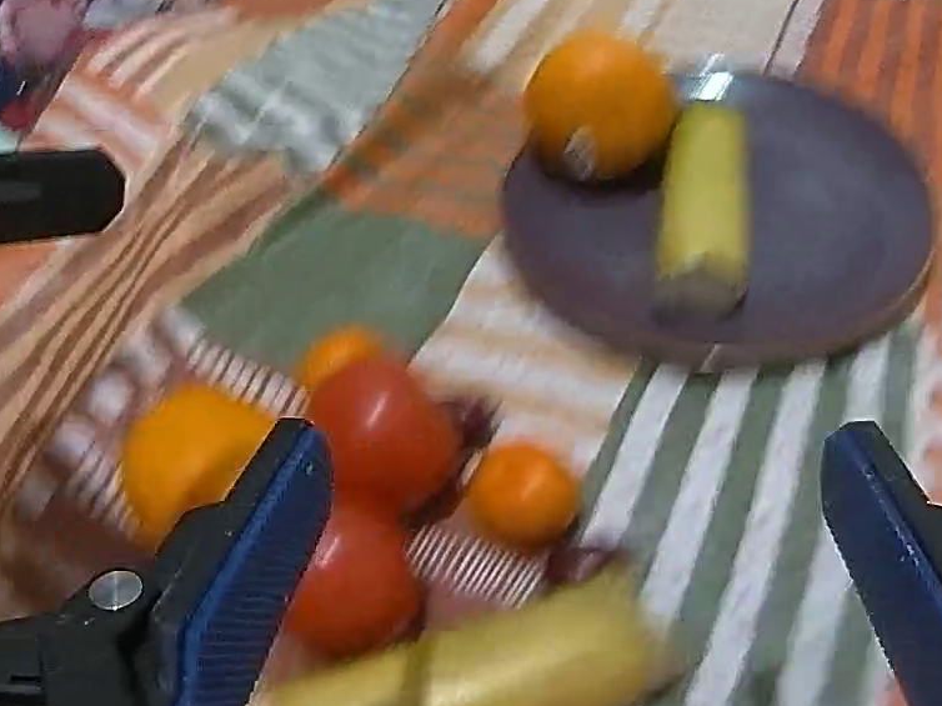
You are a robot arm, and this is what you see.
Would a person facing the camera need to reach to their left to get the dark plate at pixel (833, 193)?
Yes

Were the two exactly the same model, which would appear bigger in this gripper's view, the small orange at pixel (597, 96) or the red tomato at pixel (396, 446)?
The red tomato

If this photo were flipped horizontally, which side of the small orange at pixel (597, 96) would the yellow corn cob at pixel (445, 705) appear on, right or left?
Right

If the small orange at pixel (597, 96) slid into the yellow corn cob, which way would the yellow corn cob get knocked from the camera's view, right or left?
Left

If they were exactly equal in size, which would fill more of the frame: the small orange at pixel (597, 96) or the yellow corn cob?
The yellow corn cob

